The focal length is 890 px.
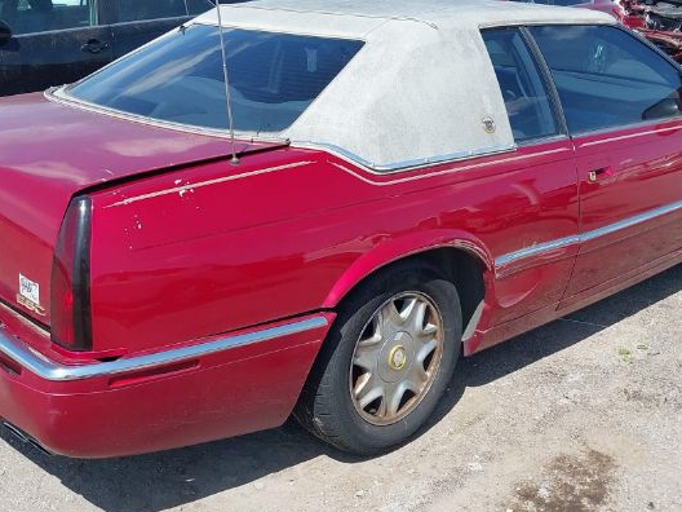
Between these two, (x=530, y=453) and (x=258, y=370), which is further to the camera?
(x=530, y=453)

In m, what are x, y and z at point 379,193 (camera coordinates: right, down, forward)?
(0.13, -0.21, 3.03)

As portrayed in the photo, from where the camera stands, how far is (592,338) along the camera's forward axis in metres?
4.60

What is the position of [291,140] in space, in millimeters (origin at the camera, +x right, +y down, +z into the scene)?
(-170, -394, 3026)

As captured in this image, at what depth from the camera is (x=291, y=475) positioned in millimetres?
3280

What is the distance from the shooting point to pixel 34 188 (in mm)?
2611

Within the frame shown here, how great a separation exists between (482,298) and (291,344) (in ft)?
3.31

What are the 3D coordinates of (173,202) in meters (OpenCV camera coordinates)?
(-0.49, -0.16, 2.57)

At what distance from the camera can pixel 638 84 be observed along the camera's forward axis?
4.49 m

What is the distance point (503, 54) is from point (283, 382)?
1697 mm

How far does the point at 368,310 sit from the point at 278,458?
29.0 inches

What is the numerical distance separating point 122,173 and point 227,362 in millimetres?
650

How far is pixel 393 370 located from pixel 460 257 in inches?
20.2

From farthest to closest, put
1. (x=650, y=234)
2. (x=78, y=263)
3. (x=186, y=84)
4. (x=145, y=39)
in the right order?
(x=145, y=39), (x=650, y=234), (x=186, y=84), (x=78, y=263)

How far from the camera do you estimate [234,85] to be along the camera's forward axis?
3441 mm

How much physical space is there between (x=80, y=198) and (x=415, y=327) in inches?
54.5

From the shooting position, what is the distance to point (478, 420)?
3.72m

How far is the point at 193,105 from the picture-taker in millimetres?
3395

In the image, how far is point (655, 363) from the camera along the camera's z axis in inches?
170

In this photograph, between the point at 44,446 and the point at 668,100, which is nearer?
the point at 44,446

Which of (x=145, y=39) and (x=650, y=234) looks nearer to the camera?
(x=650, y=234)

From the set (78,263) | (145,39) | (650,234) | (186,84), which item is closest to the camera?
(78,263)

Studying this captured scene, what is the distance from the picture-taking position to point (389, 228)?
9.93 feet
